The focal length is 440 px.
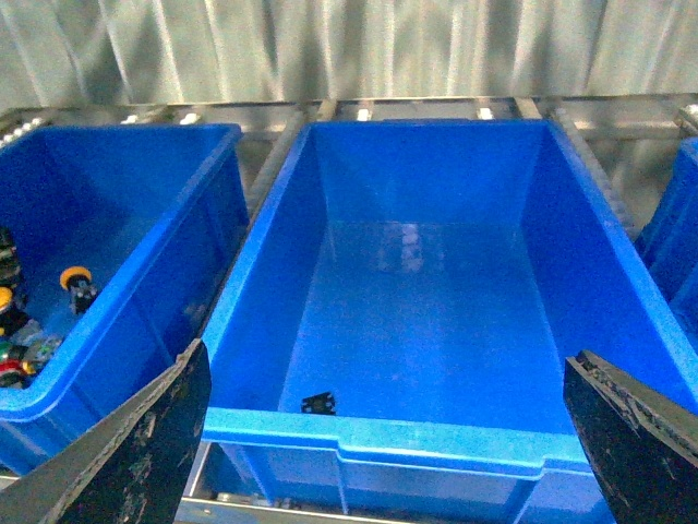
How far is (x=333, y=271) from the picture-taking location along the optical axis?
66.1 centimetres

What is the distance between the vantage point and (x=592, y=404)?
88mm

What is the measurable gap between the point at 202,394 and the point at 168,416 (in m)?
0.015

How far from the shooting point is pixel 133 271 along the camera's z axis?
404 mm

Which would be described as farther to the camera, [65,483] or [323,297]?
[323,297]

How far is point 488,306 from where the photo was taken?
0.591 meters

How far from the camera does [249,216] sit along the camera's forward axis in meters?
0.697

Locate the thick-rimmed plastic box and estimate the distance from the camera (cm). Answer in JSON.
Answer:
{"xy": [435, 440], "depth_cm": 25.9}

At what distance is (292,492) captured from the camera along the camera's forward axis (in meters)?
0.367

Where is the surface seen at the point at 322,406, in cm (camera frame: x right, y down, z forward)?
(-3.0, 15.3, 47.8)

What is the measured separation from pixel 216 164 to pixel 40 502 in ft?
1.847

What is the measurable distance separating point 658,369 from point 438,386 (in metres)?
0.227

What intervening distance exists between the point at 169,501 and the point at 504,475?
227mm

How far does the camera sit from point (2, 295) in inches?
20.88

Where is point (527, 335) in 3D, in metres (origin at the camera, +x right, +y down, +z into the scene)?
(0.224, 0.086, 0.545)

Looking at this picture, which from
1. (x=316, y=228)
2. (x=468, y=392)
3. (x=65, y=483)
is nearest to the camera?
(x=65, y=483)

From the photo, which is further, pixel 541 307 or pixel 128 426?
pixel 541 307

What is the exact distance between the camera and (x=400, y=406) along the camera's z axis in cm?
47.6
